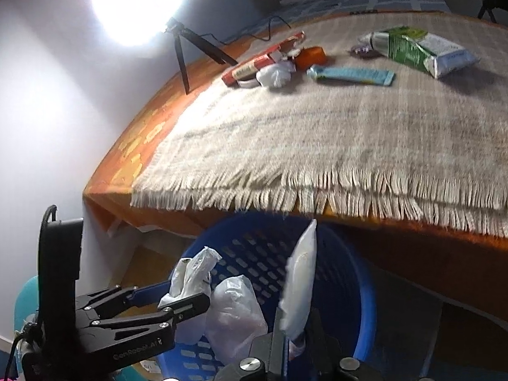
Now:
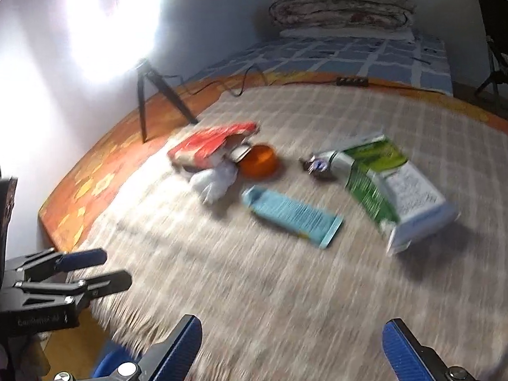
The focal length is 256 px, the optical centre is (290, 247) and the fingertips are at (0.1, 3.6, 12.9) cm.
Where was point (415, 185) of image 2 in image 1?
[439, 43]
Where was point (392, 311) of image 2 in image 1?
[457, 109]
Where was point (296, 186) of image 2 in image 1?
[348, 64]
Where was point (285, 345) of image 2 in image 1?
[382, 142]
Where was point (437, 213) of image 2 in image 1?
[462, 54]
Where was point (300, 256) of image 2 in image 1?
[370, 92]
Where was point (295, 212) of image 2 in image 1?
[356, 72]
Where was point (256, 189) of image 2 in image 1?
[317, 67]
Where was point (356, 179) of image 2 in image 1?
[394, 46]
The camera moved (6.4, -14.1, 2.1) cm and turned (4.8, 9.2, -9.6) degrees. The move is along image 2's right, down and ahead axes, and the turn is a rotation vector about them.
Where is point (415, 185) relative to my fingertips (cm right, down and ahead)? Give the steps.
Same point in image 1: (439, 43)
Lens distortion: too large to triangulate
Depth: about 22.4 cm
Right of the camera: about 12.3 cm
Down from the camera: about -6.0 cm
From the fingertips = (right, down, depth) - fingertips = (12.3, -6.0, 22.4) - (0.1, 3.6, 12.9) = (12.2, -9.6, 9.5) cm
Between the fingers? no
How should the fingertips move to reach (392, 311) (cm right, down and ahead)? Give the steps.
Same point in image 1: (457, 109)
Lens distortion: too large to triangulate
Depth: about 19.2 cm
Right of the camera: about 8.3 cm
Down from the camera: about 5.2 cm
From the fingertips = (right, down, depth) - fingertips = (8.3, 5.2, 19.2) - (0.1, 3.6, 12.9) = (8.2, 1.6, 6.3) cm
Between the fingers? no
